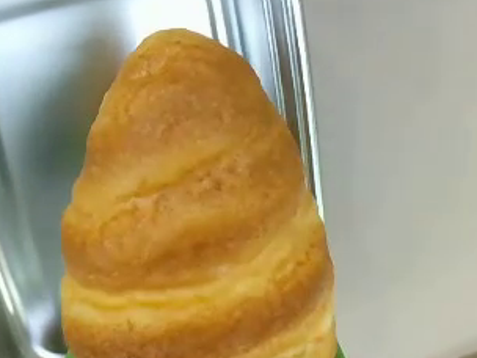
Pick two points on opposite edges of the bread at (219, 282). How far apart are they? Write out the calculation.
Physical size ≈ 5.3 cm
Opposite edges: (63, 286), (333, 280)
Apparent size = sqrt((333 - 63)^2 + (286 - 280)^2) = 270 px
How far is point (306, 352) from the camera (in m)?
0.102
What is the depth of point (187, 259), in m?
0.097
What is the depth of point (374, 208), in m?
0.237
